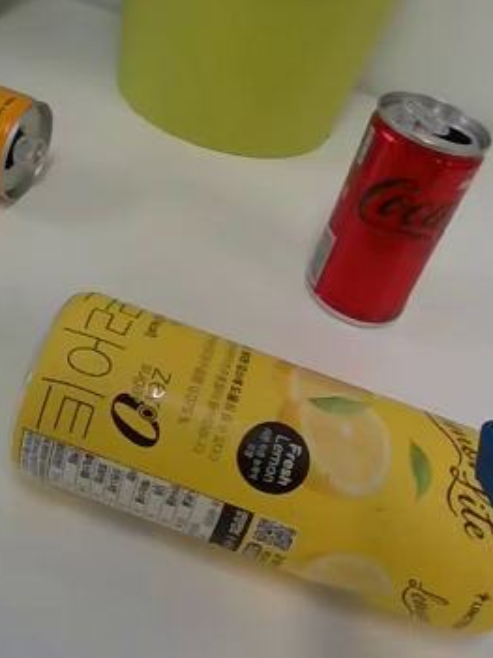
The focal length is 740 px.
**Question:** Point [310, 109] or the yellow lemon-label bottle at pixel [267, 460], which one's closer? Write 'NOT_FOUND' for anything that's not in the picture.
**Answer:** yellow lemon-label bottle at pixel [267, 460]

**Question:** If I'm looking through this camera, how far away is point [23, 180]? Answer in centimeters.
**Answer:** 36.9

**Question:** Range to point [413, 610]? Answer in centimeters.
**Answer:** 23.8

